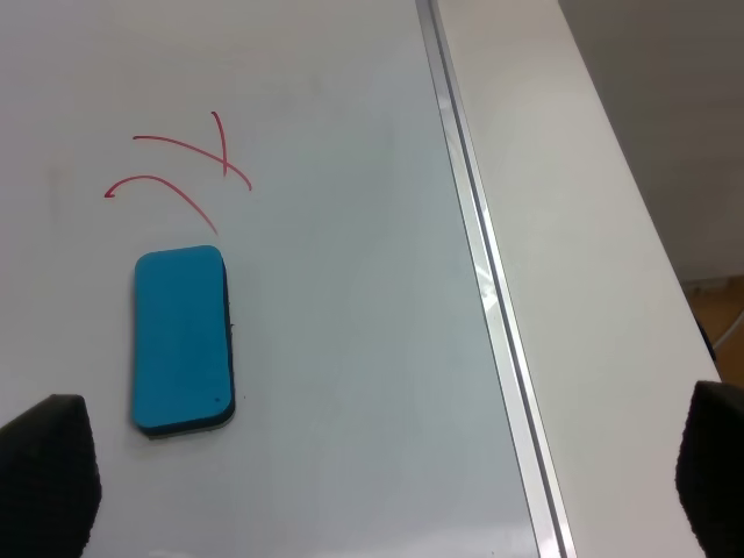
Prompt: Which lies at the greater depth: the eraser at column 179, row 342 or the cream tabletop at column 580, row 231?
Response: cream tabletop

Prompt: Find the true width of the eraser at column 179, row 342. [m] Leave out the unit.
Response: 0.054

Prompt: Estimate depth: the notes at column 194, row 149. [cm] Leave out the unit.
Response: 52.6

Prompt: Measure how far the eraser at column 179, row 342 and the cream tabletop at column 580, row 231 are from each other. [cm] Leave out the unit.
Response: 27.4

